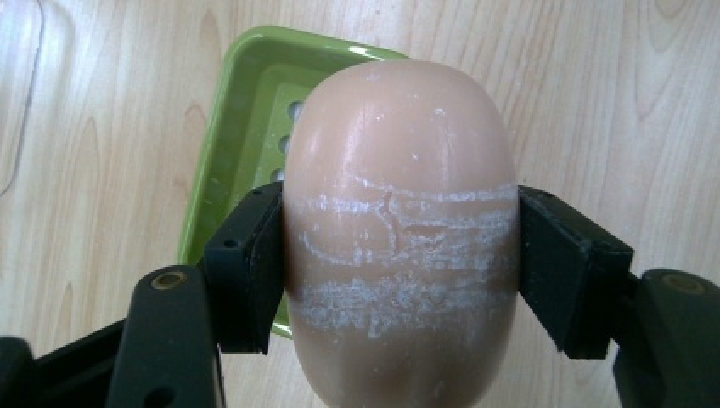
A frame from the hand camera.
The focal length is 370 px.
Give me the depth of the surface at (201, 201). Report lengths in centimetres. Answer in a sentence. The surface at (201, 201) has a depth from the camera of 16.3 centimetres.
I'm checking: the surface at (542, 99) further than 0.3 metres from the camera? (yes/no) No.
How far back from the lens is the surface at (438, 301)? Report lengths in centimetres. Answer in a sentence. The surface at (438, 301) lies at roughly 6.8 centimetres from the camera.
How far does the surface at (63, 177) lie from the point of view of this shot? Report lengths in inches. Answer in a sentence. From the viewpoint of this photo, the surface at (63, 177) is 8.3 inches away.
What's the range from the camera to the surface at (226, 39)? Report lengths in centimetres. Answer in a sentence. In this image, the depth of the surface at (226, 39) is roughly 19.5 centimetres.
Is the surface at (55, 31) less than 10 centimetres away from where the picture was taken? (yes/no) No.
